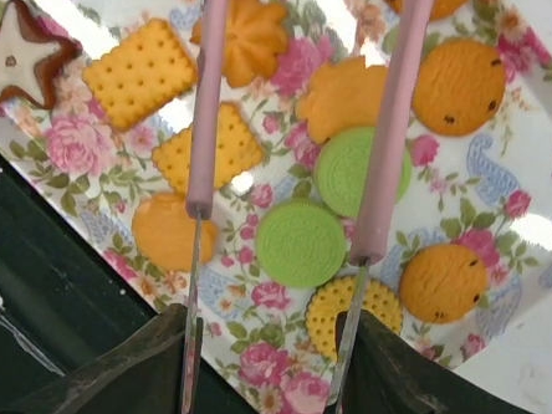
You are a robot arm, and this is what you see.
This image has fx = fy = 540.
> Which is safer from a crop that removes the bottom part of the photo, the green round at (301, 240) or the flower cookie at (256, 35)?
the flower cookie
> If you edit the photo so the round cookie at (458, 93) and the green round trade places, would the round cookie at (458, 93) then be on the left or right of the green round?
left
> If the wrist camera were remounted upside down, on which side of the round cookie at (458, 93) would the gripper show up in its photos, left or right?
right
